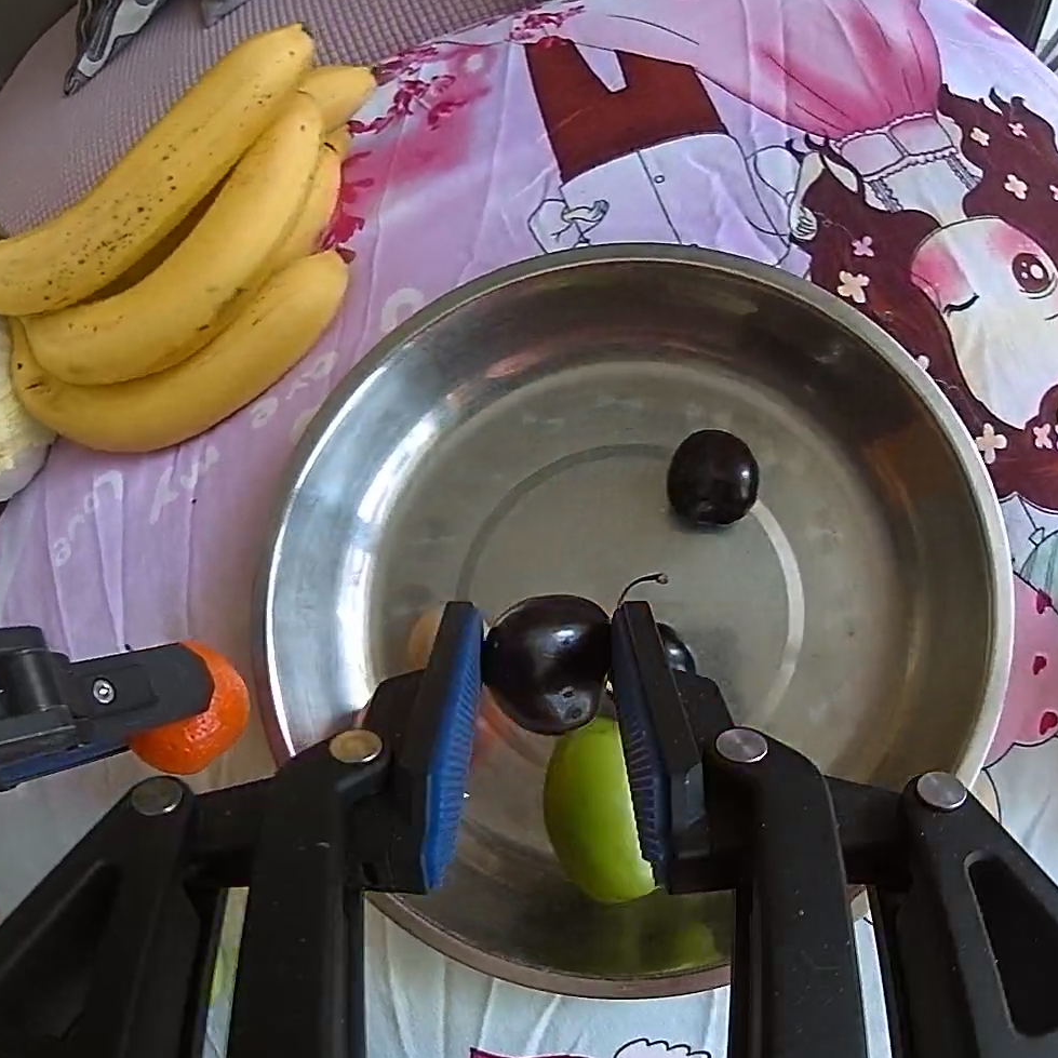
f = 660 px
Edge to edge, the dark cherry near x=715, y=471 spans 28 mm.
Between the round steel bowl near x=493, y=457 and the green fruit near x=589, y=813, the lens is nearest to the green fruit.
Of the two, the dark cherry near x=715, y=471 and the cartoon-print cloth near x=824, y=116, the one nearest the camera is the dark cherry.
